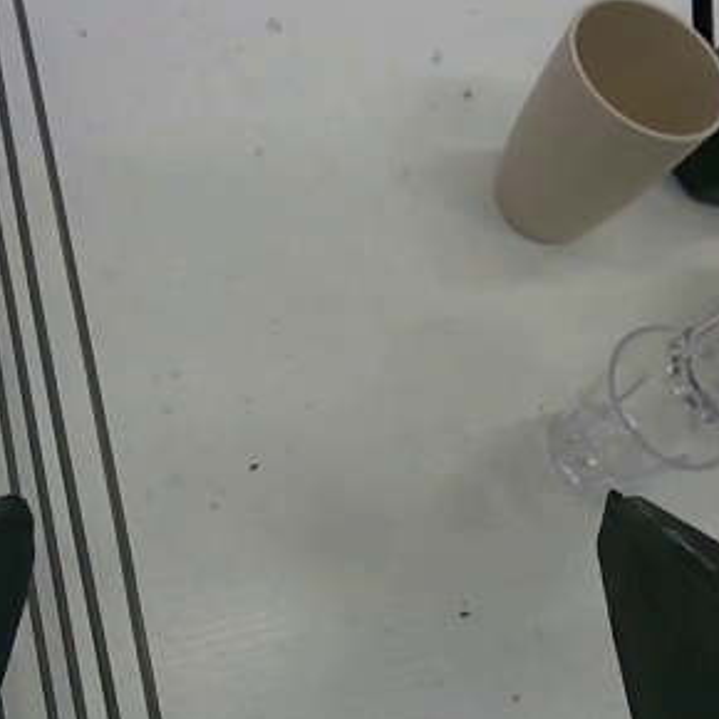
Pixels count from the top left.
[request] With 12 o'clock as straight ahead, which is closer to the direction of the greyish-beige cup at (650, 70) for a viewer in front of the camera looking back at it: 3 o'clock or 9 o'clock?
[reply] 9 o'clock
[request] If I push the greyish-beige cup from its right side, will it move toward the centre or away from the centre of the photo?
[reply] Toward the centre
